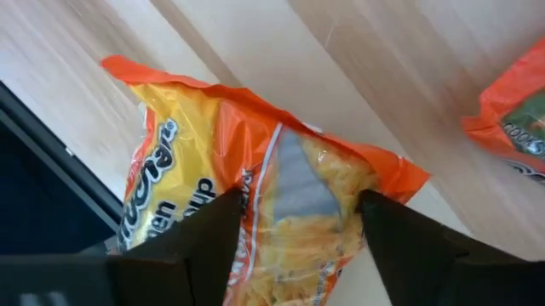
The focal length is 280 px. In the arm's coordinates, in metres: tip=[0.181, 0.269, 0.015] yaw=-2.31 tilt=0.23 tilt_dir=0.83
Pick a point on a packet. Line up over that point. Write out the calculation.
Packet: pixel (256, 204)
Spot straight below the gripper: (301, 202)
Gap right in the picture ≈ -0.013 m
Gap up in the picture ≈ 0.007 m
Picture right, in the arm's axes = (cos(yaw), sin(yaw)) = (cos(-2.31), sin(-2.31)) = (-0.674, -0.739)
Picture up, in the arm's axes = (-sin(yaw), cos(yaw)) = (0.739, -0.674)
Move = gap right × picture right + gap up × picture up = -0.013 × (-0.674, -0.739) + 0.007 × (0.739, -0.674) = (0.014, 0.005) m
Goal = tip + move = (0.181, 0.269) + (0.014, 0.005) = (0.195, 0.274) m
Length of the move = √(0.014² + 0.005²) = 0.015 m
Already lined up (within 0.02 m)? 0.015 < 0.02, so yes
